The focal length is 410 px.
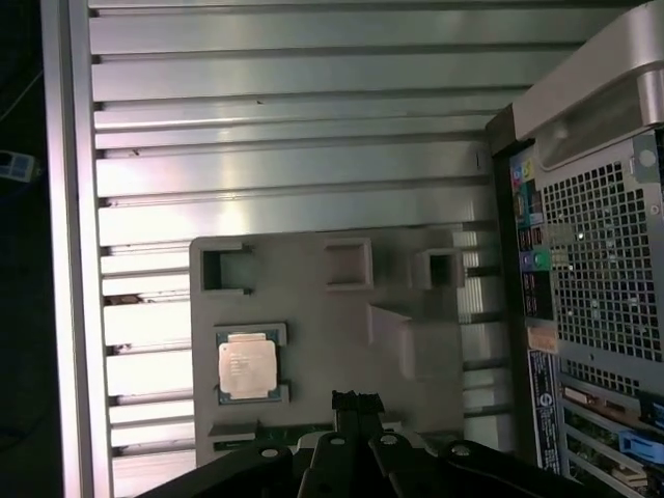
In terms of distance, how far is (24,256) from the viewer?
1087mm

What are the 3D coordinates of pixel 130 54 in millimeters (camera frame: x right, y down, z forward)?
(-168, -167, 339)

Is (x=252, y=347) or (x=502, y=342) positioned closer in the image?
(x=252, y=347)

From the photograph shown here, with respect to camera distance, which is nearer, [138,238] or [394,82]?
[138,238]

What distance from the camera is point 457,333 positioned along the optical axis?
0.20m

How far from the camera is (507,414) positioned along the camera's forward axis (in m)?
0.35

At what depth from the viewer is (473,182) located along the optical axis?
1.172ft

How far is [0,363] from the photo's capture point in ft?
3.52

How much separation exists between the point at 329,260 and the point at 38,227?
1.09 meters

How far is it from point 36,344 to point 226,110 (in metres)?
1.08

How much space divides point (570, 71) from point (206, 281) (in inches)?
10.60

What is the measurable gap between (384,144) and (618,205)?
0.596 ft

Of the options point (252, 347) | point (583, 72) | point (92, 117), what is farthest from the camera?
point (92, 117)

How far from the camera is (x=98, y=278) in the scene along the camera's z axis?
12.84 inches

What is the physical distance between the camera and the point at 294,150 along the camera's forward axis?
34.4cm

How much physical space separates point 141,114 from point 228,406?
24.5 centimetres

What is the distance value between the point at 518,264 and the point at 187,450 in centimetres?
30.8

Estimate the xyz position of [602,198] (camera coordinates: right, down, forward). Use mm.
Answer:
(162, -33, 243)

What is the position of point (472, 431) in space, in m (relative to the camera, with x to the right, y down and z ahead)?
(0.119, 0.150, 0.345)

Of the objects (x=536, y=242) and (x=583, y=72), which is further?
(x=536, y=242)

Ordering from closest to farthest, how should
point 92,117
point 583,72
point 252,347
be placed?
point 583,72 → point 252,347 → point 92,117

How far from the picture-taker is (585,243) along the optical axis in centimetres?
26.0

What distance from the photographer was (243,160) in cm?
34.1
